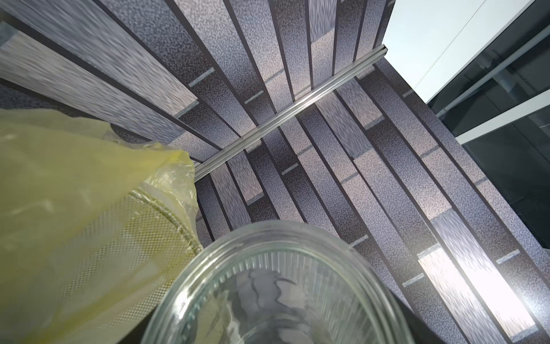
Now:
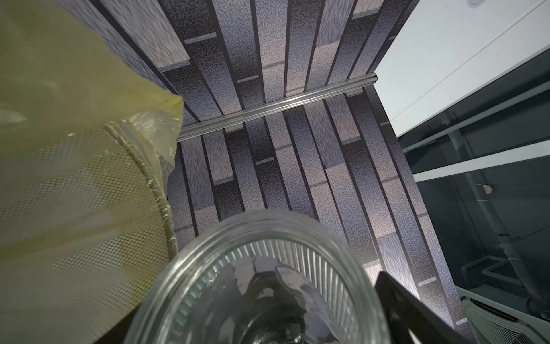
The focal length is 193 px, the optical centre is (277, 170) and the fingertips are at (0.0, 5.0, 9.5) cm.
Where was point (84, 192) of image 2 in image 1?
[129, 251]
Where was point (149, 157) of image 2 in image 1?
[174, 206]
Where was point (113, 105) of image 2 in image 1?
[111, 188]
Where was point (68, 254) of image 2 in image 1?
[129, 307]
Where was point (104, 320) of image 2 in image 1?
out of view
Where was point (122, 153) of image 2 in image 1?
[149, 210]
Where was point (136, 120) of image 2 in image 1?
[152, 180]
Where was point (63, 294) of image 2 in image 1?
out of view
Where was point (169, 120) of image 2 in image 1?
[181, 169]
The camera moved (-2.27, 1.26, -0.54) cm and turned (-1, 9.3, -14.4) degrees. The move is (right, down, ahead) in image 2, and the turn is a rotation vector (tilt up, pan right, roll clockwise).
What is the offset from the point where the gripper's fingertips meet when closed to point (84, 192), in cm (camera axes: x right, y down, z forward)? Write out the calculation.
Match in image 1: (129, 251)
Lens distortion: small
With the camera's turn undone = (129, 251) rotated by (1, -9.3, 14.4) degrees = (54, 210)
Shift in x = 54 - 84 = -30 px
Pixels from centre = 54 - 277 = -223 px
Depth = (focal length · move right - pixels from centre · move ahead) / shift = (193 · (-2.27) - (-223) · (-0.54)) / (-30) = (-438.11 - 120.42) / (-30) = -558.53 / (-30) = 18.6 cm
Right of the camera ≈ -18.7 cm
Down from the camera ≈ 1.9 cm
From the fingertips = (right, down, depth) - fingertips = (-18.7, 1.9, 18.6) - (0.0, 5.0, 9.5) = (-18.7, -3.1, 9.1) cm
Between the fingers? no
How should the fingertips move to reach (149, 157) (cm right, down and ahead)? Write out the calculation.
Match in image 1: (174, 206)
Lens distortion: small
With the camera's turn undone = (174, 206) rotated by (1, -9.3, 14.4) degrees = (124, 173)
Shift in x = 124 - 149 = -25 px
Pixels from centre = 124 - 277 = -153 px
Depth = (focal length · move right - pixels from centre · move ahead) / shift = (193 · (-2.27) - (-153) · (-0.54)) / (-25) = (-438.11 - 82.62) / (-25) = -520.73 / (-25) = 20.8 cm
Right of the camera = (x - centre x) · depth / focal length = (149 - 277) · 20.8 / 193 = -13.8 cm
Down from the camera = (y - centre y) · depth / focal length = (157 - 170) · 20.8 / 193 = -1.4 cm
From the fingertips = (right, down, depth) - fingertips = (-13.8, -1.4, 20.8) - (0.0, 5.0, 9.5) = (-13.8, -6.4, 11.3) cm
Between the fingers? no
